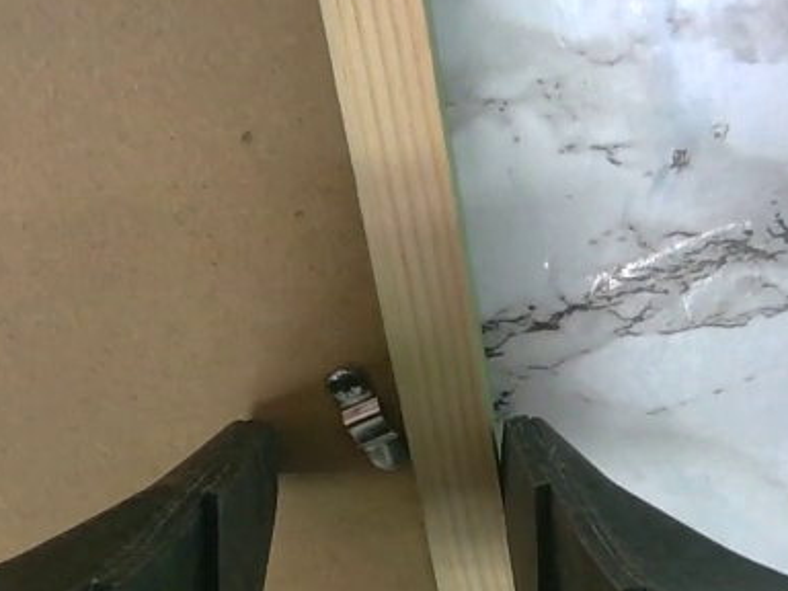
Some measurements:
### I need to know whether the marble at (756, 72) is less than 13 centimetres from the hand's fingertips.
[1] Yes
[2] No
[1]

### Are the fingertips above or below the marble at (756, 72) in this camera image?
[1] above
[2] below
[2]

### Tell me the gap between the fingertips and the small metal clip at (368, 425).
0.5 centimetres

